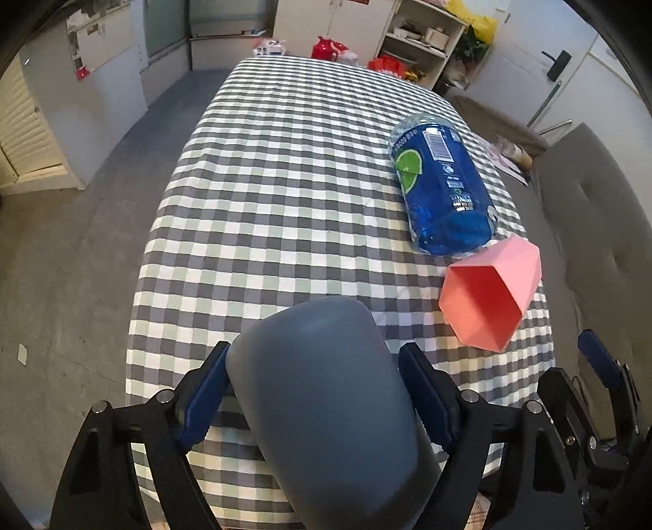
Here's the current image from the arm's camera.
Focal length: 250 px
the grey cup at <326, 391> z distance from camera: 0.074 metres
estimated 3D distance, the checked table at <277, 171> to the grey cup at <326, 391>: 0.172 metres
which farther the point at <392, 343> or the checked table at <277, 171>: The checked table at <277, 171>
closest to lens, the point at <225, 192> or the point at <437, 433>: The point at <437, 433>
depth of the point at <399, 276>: 0.173 metres
